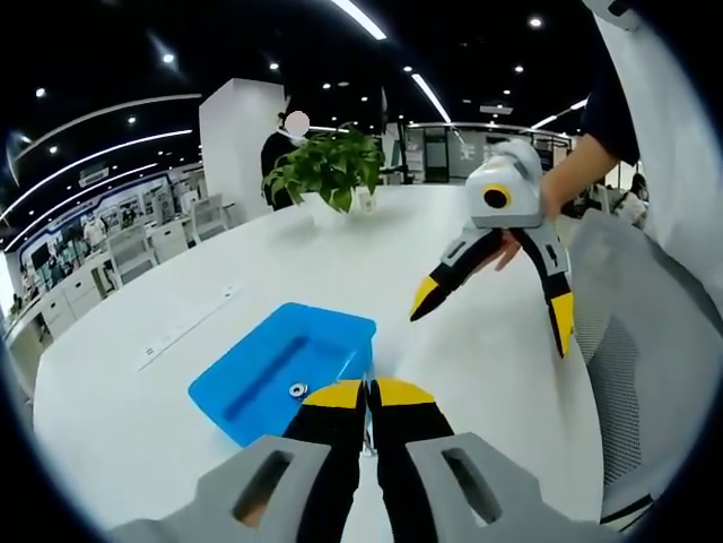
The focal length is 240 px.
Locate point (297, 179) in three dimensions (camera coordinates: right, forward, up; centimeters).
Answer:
(-20.4, 65.1, 27.6)

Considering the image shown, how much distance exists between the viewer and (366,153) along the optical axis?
0.670 metres

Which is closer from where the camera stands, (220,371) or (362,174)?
(220,371)

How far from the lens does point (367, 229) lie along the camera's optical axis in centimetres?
72.0

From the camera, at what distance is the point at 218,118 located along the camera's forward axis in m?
2.357

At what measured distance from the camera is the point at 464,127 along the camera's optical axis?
4618 millimetres

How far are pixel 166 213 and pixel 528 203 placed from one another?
11.600 feet

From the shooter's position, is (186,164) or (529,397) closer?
(529,397)

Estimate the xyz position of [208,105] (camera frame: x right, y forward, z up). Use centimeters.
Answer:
(-239.7, 234.2, 252.1)

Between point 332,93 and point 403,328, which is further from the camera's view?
point 332,93

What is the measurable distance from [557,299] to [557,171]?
0.172 meters

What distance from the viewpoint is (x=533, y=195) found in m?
0.172

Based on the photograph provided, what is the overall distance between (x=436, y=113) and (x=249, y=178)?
4.548 m

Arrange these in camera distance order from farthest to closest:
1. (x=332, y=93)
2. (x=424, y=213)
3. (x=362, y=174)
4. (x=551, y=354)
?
(x=332, y=93), (x=424, y=213), (x=362, y=174), (x=551, y=354)

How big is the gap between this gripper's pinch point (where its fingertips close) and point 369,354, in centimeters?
12.5

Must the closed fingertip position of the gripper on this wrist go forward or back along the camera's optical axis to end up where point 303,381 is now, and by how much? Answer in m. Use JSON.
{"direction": "forward", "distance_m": 0.112}

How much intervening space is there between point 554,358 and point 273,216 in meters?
1.203

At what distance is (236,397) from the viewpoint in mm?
198

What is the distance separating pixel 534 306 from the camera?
296mm

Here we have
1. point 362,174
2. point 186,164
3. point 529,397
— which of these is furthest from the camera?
point 186,164

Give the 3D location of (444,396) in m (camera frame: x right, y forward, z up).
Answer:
(0.075, 0.198, -0.119)

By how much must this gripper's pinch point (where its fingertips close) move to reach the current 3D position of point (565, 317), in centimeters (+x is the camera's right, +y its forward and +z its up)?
(15.0, 1.8, 2.4)

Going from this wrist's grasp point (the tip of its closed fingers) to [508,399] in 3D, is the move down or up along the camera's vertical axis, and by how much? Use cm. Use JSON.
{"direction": "down", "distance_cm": 6.5}

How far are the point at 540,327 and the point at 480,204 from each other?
0.195 meters

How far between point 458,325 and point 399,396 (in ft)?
0.754

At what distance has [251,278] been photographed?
474 millimetres

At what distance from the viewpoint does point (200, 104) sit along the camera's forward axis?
8.084 ft
